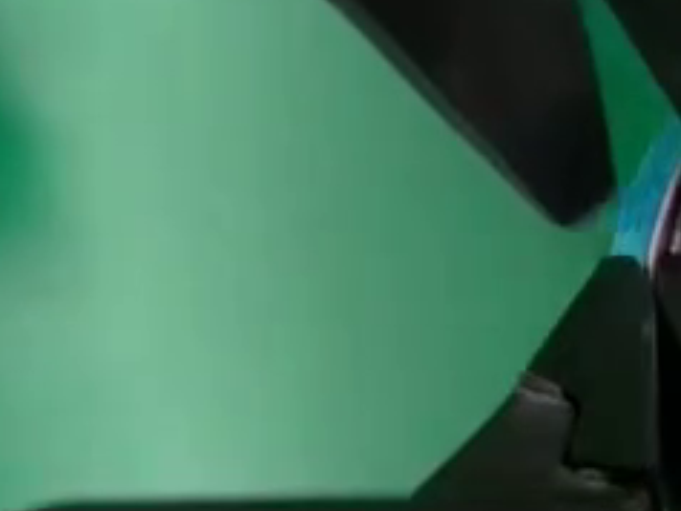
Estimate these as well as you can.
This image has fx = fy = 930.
**The point at (176, 205) vs the point at (584, 480): is the first one nearer the camera? Write 1 for yes and 0 for no.**
0

**What's the camera depth reading for the point at (24, 156)? Answer in a sentence.**
The camera sees the point at (24, 156) at a depth of 0.257m.

**what depth is the point at (527, 35) at
Answer in a sentence.**
The camera sees the point at (527, 35) at a depth of 0.133m.

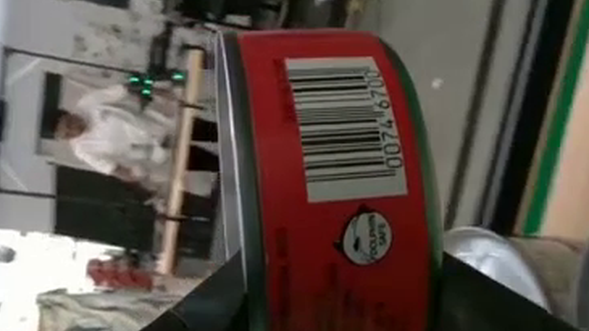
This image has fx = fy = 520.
**The point at (57, 8) vs the point at (554, 243): is the first one nearer the camera? Write 1 for yes and 0 for no.**
0

**What's the camera depth reading for the point at (179, 121)? Answer in a sentence.**
The camera sees the point at (179, 121) at a depth of 3.090m.

**what depth is the point at (60, 330) at
Answer in a sentence.**
The camera sees the point at (60, 330) at a depth of 3.921m.

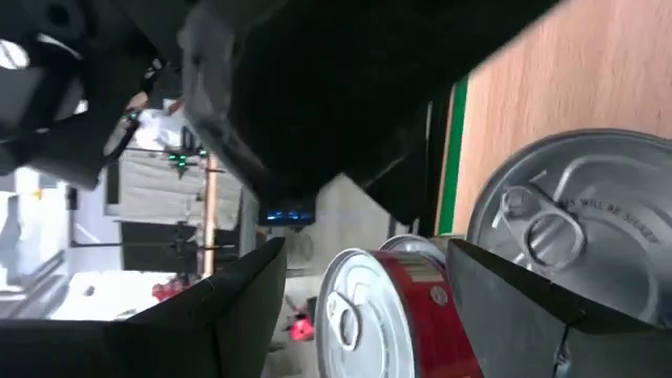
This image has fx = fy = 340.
**The point at (17, 201) vs the point at (500, 302): is the first one nearer the camera? Write 1 for yes and 0 for no.**
0

**What's the camera depth reading for the point at (186, 248)? Answer in a sentence.**
The camera sees the point at (186, 248) at a depth of 3.082m.

**what depth is the point at (159, 192) at
Answer in a sentence.**
The camera sees the point at (159, 192) at a depth of 3.124m.

